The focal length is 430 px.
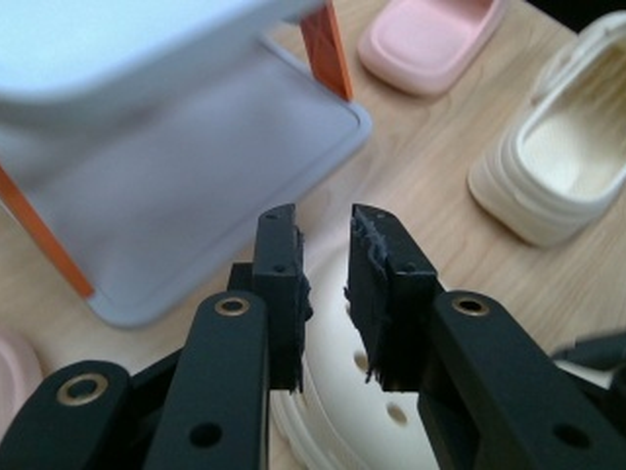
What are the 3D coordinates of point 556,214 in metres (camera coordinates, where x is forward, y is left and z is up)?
(0.292, -0.160, 0.014)

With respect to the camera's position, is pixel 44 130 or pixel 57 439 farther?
pixel 44 130

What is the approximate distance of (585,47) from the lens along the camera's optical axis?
315 mm

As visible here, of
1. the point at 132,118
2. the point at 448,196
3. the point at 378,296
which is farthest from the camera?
the point at 448,196

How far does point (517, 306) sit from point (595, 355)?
96mm

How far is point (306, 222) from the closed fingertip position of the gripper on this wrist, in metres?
0.177

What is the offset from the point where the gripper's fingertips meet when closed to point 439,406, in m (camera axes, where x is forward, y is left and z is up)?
(-0.039, -0.021, -0.022)

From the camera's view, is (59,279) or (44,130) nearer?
(44,130)

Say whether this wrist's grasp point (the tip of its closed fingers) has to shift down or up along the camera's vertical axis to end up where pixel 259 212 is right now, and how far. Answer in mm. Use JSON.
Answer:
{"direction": "up", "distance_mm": 22}

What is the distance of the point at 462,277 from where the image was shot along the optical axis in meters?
0.296

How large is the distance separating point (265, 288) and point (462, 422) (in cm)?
3.9

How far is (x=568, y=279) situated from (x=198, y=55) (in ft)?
1.001

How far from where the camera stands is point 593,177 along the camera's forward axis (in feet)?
1.089

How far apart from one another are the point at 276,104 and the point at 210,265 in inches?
5.59

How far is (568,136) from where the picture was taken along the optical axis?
353 mm

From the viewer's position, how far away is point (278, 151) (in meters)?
0.301

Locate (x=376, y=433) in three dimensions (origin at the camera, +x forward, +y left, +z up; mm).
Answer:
(195, -28, -90)

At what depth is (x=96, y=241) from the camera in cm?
24.0

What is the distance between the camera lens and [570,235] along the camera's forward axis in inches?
13.26

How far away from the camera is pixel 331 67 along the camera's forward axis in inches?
12.80

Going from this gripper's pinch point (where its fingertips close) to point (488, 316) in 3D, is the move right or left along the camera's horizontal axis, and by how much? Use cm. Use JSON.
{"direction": "right", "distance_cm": 2.8}

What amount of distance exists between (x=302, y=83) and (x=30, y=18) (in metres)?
0.259

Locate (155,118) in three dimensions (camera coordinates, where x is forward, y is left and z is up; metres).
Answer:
(0.292, 0.111, 0.082)

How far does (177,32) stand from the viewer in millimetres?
104

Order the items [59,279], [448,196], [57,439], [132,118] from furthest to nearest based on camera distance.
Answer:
[448,196]
[132,118]
[59,279]
[57,439]

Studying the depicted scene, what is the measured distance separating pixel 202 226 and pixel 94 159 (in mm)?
85

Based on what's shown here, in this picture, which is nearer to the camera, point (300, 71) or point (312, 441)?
point (312, 441)
